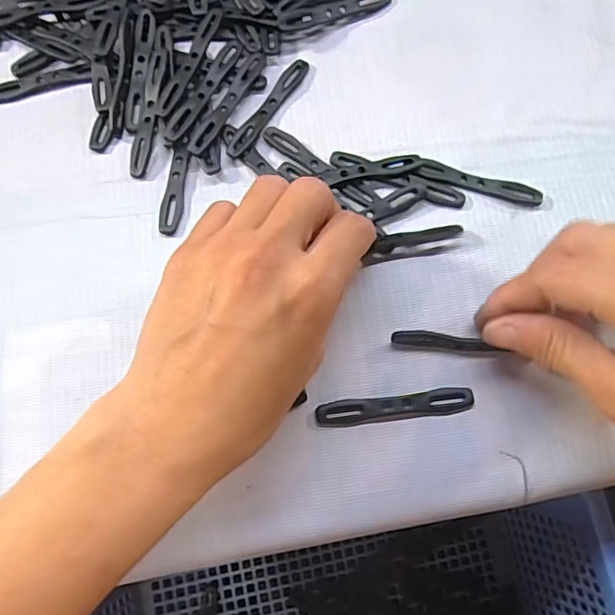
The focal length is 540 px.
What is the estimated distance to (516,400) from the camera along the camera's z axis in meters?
0.240

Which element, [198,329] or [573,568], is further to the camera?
[573,568]

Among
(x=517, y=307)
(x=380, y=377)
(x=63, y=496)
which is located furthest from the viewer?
(x=380, y=377)

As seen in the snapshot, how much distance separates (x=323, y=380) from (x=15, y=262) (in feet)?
0.508

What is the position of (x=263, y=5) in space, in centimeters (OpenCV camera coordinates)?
(-2.3, -15.9, 28.3)

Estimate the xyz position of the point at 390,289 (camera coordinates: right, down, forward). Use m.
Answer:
(0.039, -0.009, 0.254)

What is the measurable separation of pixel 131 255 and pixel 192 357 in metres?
0.096

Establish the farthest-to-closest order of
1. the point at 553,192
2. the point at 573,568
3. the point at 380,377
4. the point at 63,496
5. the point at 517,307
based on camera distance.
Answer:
1. the point at 573,568
2. the point at 553,192
3. the point at 380,377
4. the point at 517,307
5. the point at 63,496

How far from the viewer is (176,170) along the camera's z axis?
10.41 inches

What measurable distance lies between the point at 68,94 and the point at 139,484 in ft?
0.689

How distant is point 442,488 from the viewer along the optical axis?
9.16 inches

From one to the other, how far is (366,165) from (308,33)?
0.089m

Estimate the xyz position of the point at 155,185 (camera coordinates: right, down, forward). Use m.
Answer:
(-0.076, -0.061, 0.268)

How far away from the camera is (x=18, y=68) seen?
28.0 cm

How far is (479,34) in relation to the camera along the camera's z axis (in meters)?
0.288

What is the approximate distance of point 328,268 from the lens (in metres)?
0.187

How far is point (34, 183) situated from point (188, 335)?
0.466ft

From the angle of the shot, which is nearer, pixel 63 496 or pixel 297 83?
pixel 63 496

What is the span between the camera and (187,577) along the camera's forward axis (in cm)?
36.2

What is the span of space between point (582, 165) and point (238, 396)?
0.699 ft

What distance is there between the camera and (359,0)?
29.2 centimetres

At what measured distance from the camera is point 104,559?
0.563 ft

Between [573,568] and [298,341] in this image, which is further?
[573,568]
